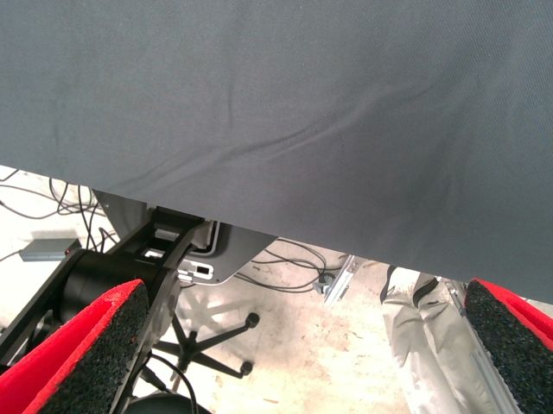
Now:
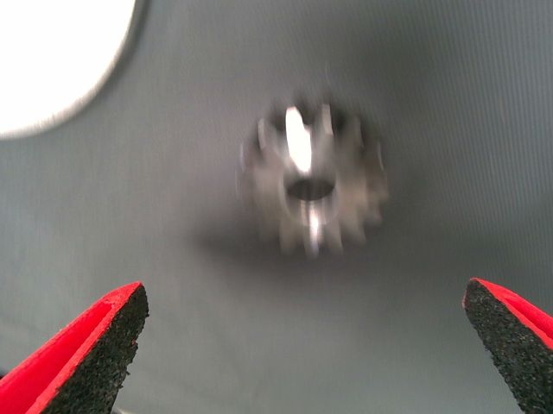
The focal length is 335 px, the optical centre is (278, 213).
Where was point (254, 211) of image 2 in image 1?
out of view
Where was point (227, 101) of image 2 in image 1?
out of view
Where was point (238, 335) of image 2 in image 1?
[185, 25]
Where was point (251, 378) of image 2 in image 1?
[214, 84]
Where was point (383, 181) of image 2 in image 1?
out of view
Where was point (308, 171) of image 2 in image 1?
out of view
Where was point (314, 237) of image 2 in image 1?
out of view
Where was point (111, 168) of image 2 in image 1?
out of view
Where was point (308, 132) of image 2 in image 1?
out of view
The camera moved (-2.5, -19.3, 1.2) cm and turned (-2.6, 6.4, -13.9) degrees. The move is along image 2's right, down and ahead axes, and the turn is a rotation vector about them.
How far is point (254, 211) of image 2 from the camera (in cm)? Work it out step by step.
Same point in image 1: out of view, so can't triangulate
Depth by eye ≈ 12.8 cm
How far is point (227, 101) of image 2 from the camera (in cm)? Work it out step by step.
Same point in image 1: out of view, so can't triangulate
Depth by eye ≈ 10.8 cm
